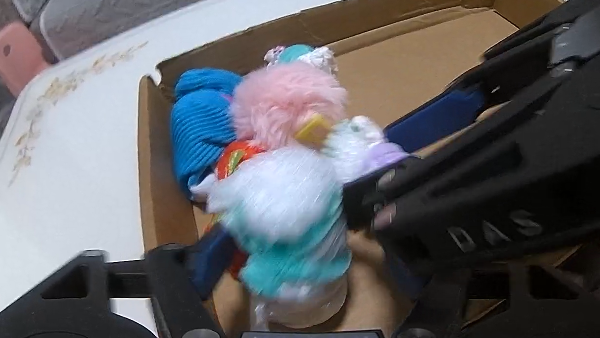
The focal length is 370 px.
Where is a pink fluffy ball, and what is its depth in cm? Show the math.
Position in the image: (277, 98)
Endpoints: (232, 120), (339, 85)
Size in pixels = sqrt((339 - 232)^2 + (120 - 85)^2) = 113 px
True size: about 6.2 cm
Depth = focal length * true size / size in pixels = 370 * 6.2 / 113 = 20.3 cm
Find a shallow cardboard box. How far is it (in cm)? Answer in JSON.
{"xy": [400, 42], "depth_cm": 29.0}
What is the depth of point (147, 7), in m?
0.959
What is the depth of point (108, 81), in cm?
34.6
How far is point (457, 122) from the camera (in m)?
0.152
